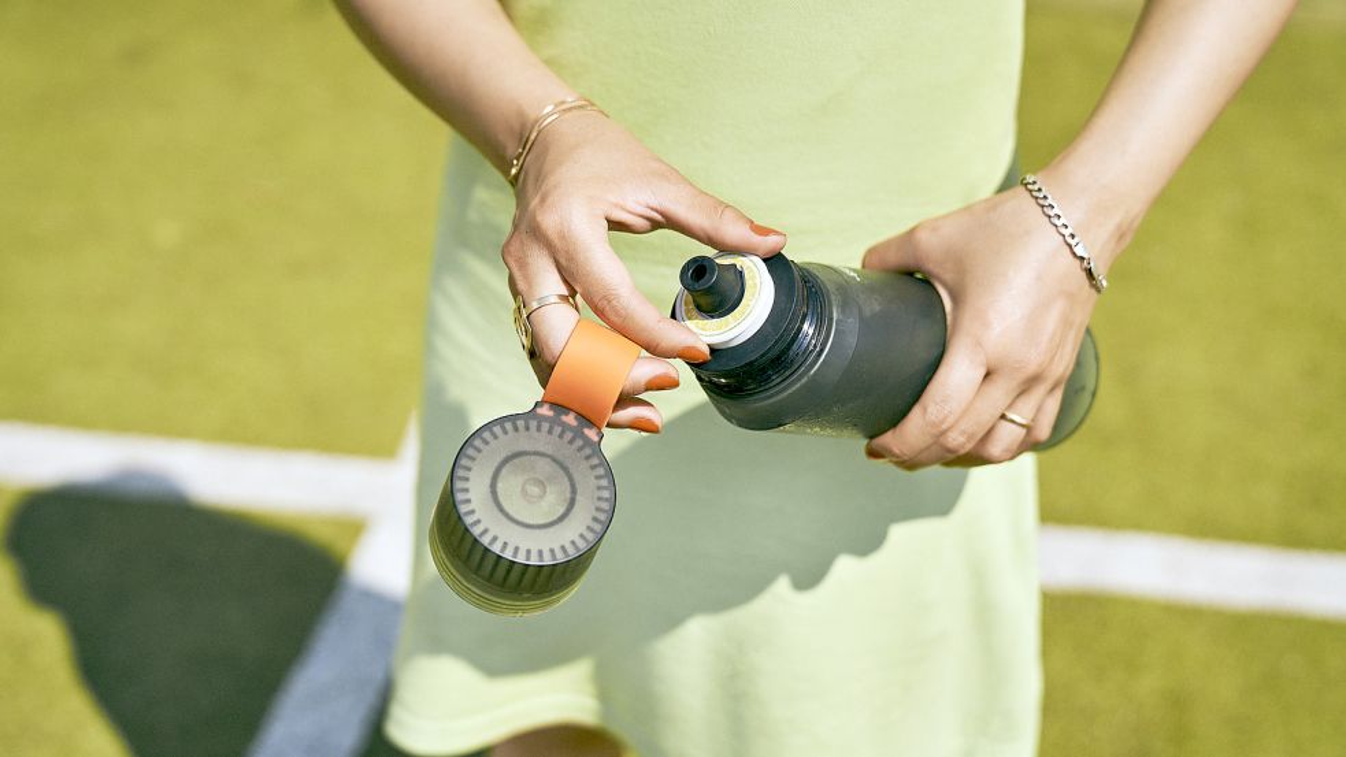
Quick check: the white ring on bottle neck seen at column 740, row 314 wider than 94 mm?
A: No
B: Yes

A

Teleop here, how wide is the silver chain bracelet seen at column 1064, row 230 so I can set the jaws? No need to be exact.

6 mm

Would you mind estimating how wide the bottle cap seen at column 534, row 486 is?
A: 98 mm
B: 66 mm

B

Tell me if the black water bottle seen at column 829, row 347 is wider than 40 mm.
A: Yes
B: No

A

Before I go further, how long is the bottle cap seen at column 534, row 486?
A: 72 mm
B: 194 mm
C: 320 mm
D: 118 mm

D

How long would a straight line from the gold bangle bracelet seen at column 542, row 125 to the bottle cap seen at column 534, row 486 be?
A: 36 mm
B: 164 mm
C: 77 mm

B

Say the depth of the white ring on bottle neck seen at column 740, row 314.
A: 783 mm
B: 1693 mm
C: 363 mm

A

